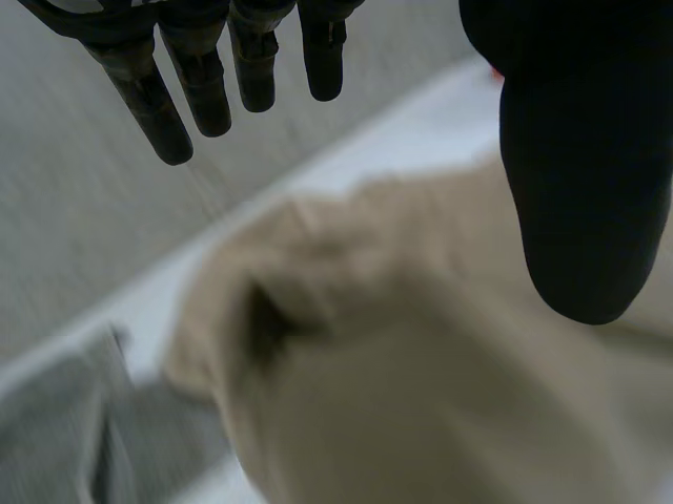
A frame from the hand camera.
Seen from the camera, the grey towel at (53, 442) lies at a depth of 29.2 cm.
The vector from the spot at pixel (76, 44) to the spot at pixel (244, 211) has a length of 34.1 cm.
Of the two, the spot at pixel (73, 48) and the spot at pixel (371, 81), the one nearest the camera is the spot at pixel (73, 48).
The camera sees the spot at pixel (244, 211) at a depth of 72.2 cm.
Along the camera's viewing axis, the spot at pixel (228, 214) is 74.8 cm out.
In this image, the spot at pixel (76, 44) is behind the spot at pixel (201, 487) by roughly 34.7 cm.
